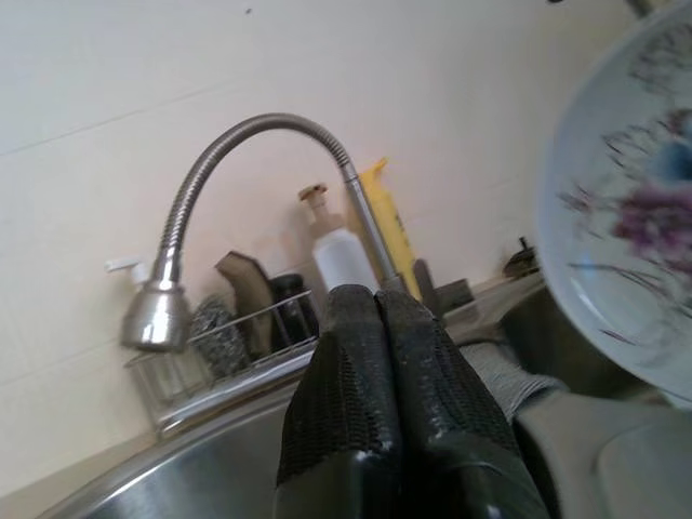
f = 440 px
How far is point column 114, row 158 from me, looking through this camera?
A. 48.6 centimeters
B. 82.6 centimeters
A
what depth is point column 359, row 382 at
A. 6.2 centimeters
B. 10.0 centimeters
A
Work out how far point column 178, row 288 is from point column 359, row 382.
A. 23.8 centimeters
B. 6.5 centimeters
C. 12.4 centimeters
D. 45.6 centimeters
A
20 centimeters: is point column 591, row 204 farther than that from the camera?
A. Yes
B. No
A
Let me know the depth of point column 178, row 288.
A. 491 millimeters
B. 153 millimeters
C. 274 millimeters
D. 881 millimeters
C
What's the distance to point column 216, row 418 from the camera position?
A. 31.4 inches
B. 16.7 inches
B
